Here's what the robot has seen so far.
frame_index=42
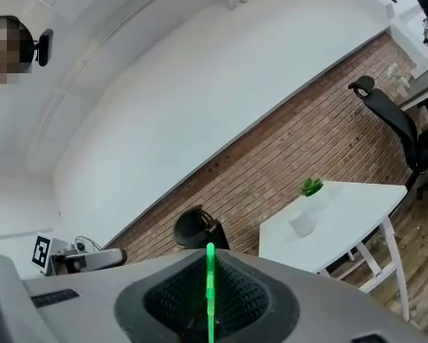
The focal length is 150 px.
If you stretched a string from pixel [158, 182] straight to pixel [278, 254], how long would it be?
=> 1.11 meters.
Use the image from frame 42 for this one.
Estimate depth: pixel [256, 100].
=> 1.14 meters.
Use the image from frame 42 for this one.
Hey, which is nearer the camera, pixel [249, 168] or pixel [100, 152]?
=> Pixel [249, 168].
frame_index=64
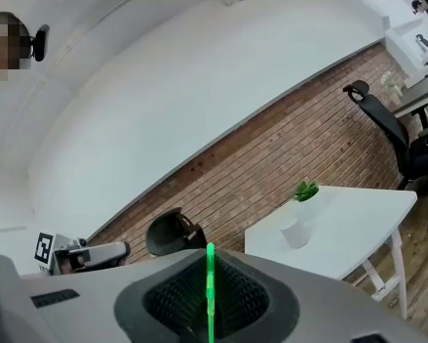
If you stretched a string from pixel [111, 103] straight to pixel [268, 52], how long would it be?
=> 1.58 meters.
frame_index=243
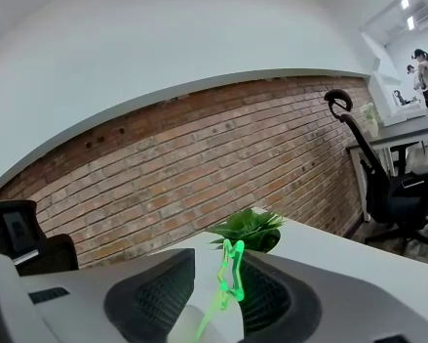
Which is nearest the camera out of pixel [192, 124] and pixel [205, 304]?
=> Pixel [205, 304].
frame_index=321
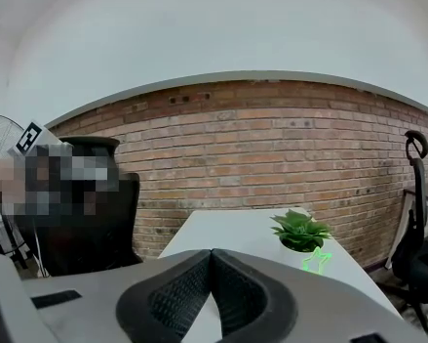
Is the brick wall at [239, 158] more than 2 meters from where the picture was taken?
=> No.
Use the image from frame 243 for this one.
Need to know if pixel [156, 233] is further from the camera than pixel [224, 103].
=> No.
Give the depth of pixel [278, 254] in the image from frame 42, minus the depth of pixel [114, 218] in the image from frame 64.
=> -0.57 meters.
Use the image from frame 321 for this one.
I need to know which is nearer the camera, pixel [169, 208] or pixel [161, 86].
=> Pixel [161, 86].
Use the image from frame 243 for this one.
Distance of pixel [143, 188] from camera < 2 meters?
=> Yes.
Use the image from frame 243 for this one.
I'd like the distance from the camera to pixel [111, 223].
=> 0.62 meters.
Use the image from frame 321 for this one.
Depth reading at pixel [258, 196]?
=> 0.80 meters.
